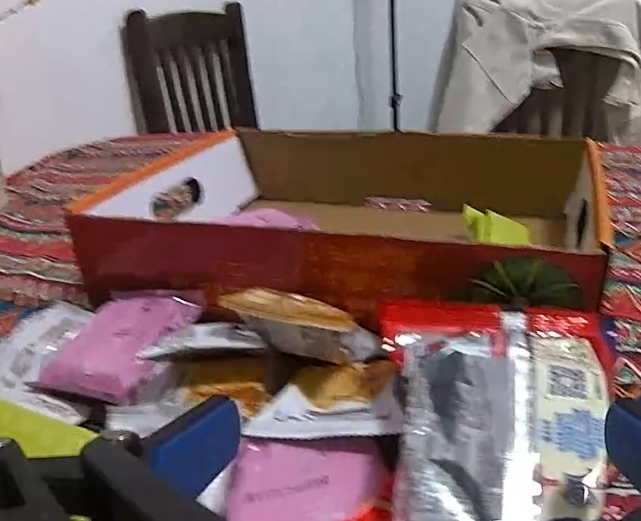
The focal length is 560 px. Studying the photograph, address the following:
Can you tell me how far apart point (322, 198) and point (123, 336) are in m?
0.268

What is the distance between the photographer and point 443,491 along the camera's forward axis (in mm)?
146

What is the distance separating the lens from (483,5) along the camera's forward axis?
112.9 centimetres

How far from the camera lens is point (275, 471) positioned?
0.639 feet

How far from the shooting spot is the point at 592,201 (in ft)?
0.987

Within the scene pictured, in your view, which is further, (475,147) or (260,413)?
(475,147)

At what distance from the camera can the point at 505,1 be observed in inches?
43.69

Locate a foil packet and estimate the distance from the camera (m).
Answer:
[499,427], 0.164 m

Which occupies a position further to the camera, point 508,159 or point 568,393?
point 508,159

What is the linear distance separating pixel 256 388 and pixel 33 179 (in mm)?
664

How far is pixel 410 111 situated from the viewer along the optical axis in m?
1.935

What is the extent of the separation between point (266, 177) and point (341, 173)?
0.080m

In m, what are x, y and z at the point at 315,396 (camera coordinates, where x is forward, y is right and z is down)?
(0.235, -0.003, 0.057)

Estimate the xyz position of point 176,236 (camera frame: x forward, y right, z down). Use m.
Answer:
(0.308, -0.081, -0.013)

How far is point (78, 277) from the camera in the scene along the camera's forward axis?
1.403 feet

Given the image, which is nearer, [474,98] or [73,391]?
[73,391]

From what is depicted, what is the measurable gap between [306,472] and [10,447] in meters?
0.128

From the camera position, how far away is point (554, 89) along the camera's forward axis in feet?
3.753
